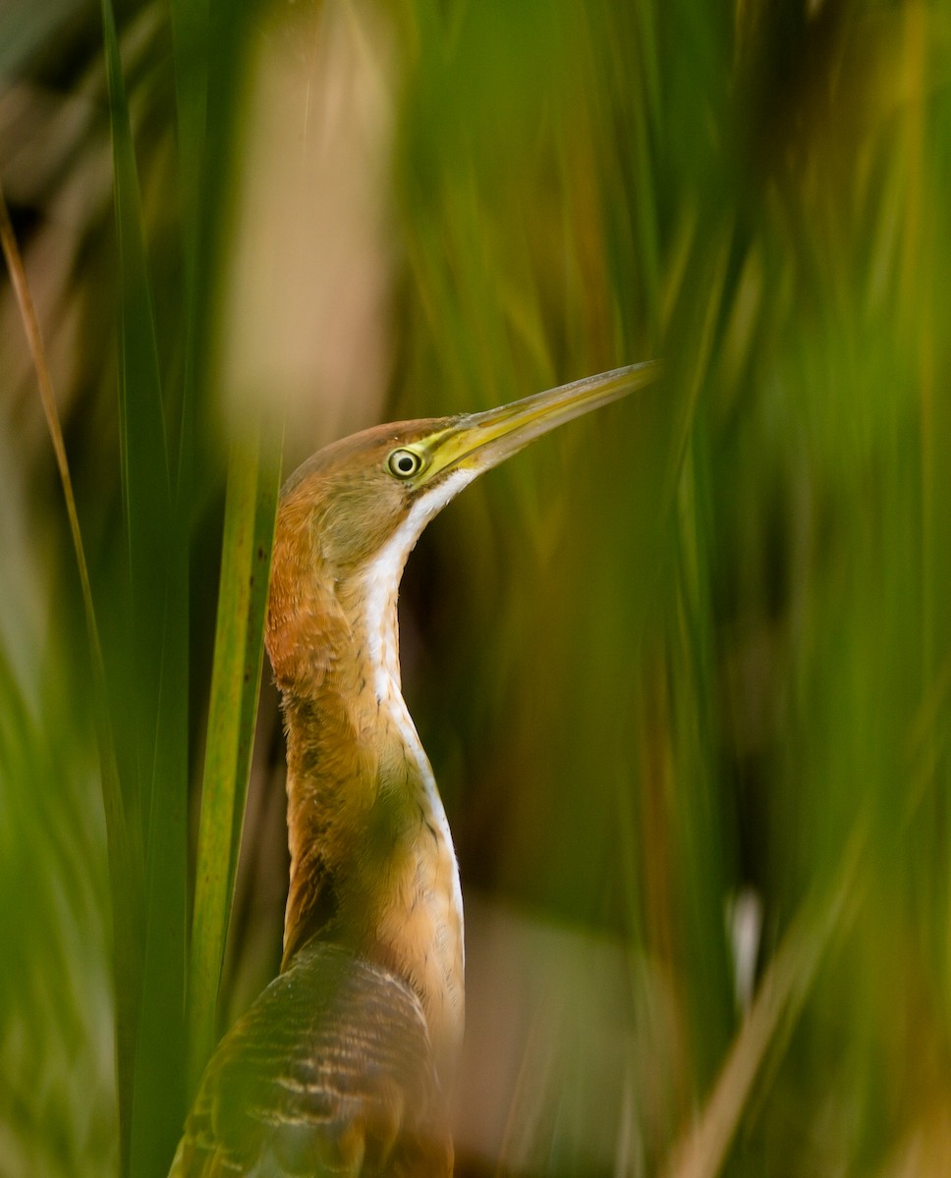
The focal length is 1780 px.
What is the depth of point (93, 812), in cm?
36.4
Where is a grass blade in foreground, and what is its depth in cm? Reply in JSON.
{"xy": [231, 725], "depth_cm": 35.5}
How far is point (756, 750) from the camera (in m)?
0.367
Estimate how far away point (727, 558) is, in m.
0.365
